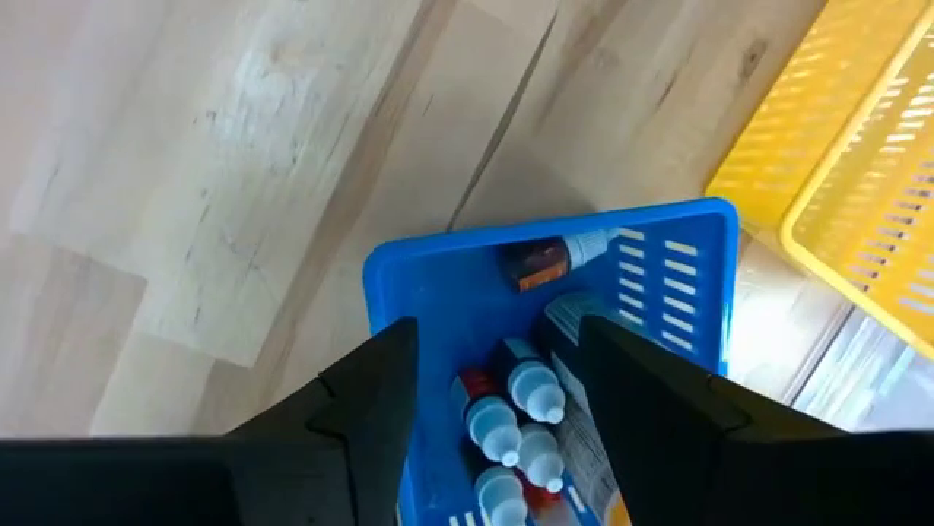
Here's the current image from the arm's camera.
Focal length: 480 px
**Question:** Would the small bottle seen at (488, 415) be narrow enough to fit between fingers spread 3.2 cm apart? Answer yes or no.
**Answer:** yes

**Question:** On screen, is the blue basket seen at (663, 272) positioned down or up compared with the white-capped bottle seen at (540, 466)?
**Answer:** up

**Question:** The small bottle seen at (488, 415) stays where it is. Does the blue basket seen at (663, 272) need to be moved left or right to reach it?
**Answer:** left

**Question:** In the frame, which way do you look from the blue basket seen at (663, 272) to find the small bottle seen at (488, 415): down or up?
**Answer:** down

